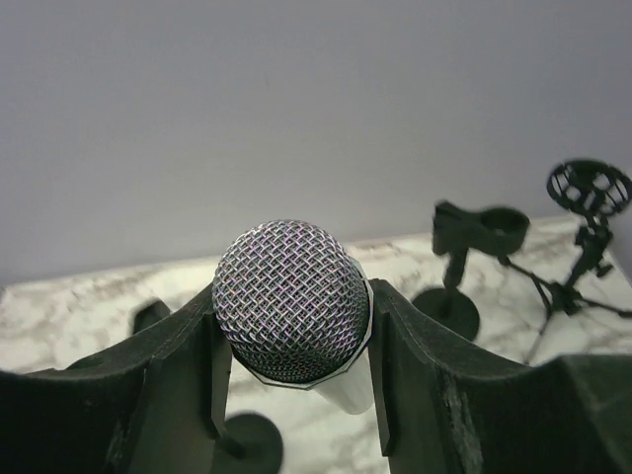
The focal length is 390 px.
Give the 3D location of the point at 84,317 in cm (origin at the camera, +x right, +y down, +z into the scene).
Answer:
(-42.1, 14.1, 69.1)

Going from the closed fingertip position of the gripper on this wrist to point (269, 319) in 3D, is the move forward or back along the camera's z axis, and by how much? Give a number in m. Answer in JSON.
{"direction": "back", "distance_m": 0.039}

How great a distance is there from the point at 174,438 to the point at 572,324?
2.093 ft

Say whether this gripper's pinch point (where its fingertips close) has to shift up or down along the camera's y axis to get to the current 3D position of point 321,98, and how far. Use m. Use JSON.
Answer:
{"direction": "up", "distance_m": 0.201}

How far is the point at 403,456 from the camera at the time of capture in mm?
95

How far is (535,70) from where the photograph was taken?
0.480 meters

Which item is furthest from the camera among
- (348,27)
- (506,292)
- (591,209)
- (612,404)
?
(506,292)

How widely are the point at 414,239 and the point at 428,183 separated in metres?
0.121

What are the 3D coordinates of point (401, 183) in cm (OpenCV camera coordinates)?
(13.2, -9.0, 62.1)

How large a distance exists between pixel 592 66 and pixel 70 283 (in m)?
0.917

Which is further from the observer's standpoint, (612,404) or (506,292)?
(506,292)

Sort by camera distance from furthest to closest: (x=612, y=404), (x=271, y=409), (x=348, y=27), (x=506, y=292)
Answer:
(x=506, y=292)
(x=271, y=409)
(x=348, y=27)
(x=612, y=404)

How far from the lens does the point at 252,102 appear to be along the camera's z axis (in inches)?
19.54

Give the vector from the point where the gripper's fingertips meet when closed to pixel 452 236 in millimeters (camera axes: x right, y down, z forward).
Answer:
(152, -23, 272)

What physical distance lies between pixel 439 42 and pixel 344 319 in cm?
44.0

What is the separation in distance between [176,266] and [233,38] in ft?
1.470

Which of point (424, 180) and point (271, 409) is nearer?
point (271, 409)

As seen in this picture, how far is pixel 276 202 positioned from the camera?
64.2cm

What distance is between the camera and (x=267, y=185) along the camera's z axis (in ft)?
2.007

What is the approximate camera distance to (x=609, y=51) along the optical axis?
1.529 feet

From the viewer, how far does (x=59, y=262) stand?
0.732 meters

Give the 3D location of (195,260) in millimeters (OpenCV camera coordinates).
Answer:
(-236, 40, 740)

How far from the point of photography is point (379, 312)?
118 millimetres

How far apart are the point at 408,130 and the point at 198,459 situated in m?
0.514

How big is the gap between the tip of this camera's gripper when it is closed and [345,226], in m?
0.550

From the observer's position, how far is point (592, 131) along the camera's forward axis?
557mm

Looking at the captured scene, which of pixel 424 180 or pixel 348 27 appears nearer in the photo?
pixel 348 27
